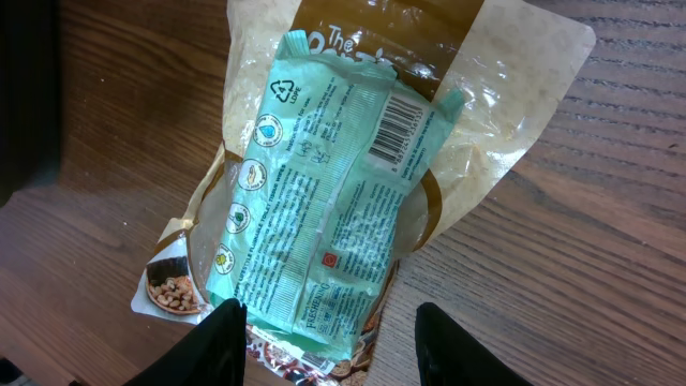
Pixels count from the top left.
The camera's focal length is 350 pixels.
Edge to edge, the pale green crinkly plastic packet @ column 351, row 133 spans 66 mm.
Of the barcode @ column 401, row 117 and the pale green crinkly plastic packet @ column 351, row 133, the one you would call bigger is the pale green crinkly plastic packet.
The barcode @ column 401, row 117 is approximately 13 mm in width.
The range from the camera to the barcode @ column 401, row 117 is 132 mm.
